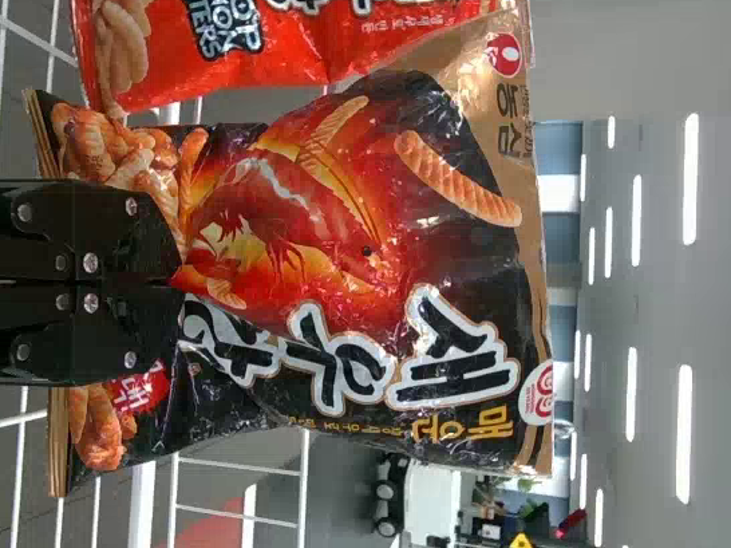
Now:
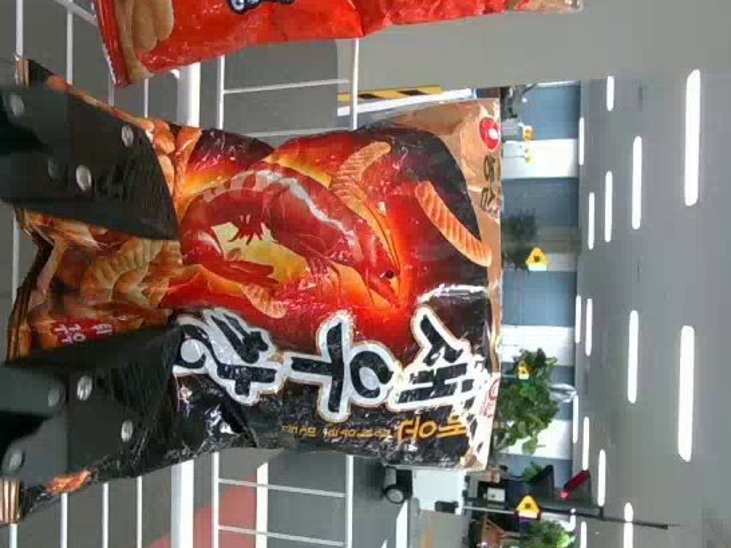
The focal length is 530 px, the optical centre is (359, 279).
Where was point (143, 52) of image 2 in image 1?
[119, 93]
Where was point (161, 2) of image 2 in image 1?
[136, 48]
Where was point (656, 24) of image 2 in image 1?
[650, 69]
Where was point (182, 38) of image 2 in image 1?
[156, 81]
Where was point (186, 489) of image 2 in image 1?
[145, 513]
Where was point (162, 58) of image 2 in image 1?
[137, 98]
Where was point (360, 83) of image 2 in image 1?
hidden
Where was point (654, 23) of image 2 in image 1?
[647, 68]
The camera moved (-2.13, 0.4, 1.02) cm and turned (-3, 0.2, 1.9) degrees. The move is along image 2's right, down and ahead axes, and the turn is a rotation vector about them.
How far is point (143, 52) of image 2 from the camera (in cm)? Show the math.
Match in image 1: (119, 93)
Lens distortion: small
With the camera's turn undone = (119, 93) rotated by (3, -0.2, -1.9) degrees = (105, 69)
Shift in x = 105 − 143 = -38 px
Pixels from centre = 105 − 359 = -254 px
Depth = (focal length × move right − pixels from centre × move ahead) / shift = (530 × (-2.13) − (-254) × 1.02) / (-38) = (-1128.9 − (-259.08)) / (-38) = -869.82 / (-38) = 22.9 cm
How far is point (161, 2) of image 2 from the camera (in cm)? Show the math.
Match in image 1: (136, 48)
Lens distortion: small
With the camera's turn undone = (136, 48) rotated by (3, -0.2, -1.9) degrees = (120, 22)
Shift in x = 120 − 161 = -41 px
Pixels from centre = 120 − 359 = -239 px
Depth = (focal length × move right − pixels from centre × move ahead) / shift = (530 × (-2.13) − (-239) × 1.02) / (-41) = (-1128.9 − (-243.78)) / (-41) = -885.12 / (-41) = 21.6 cm
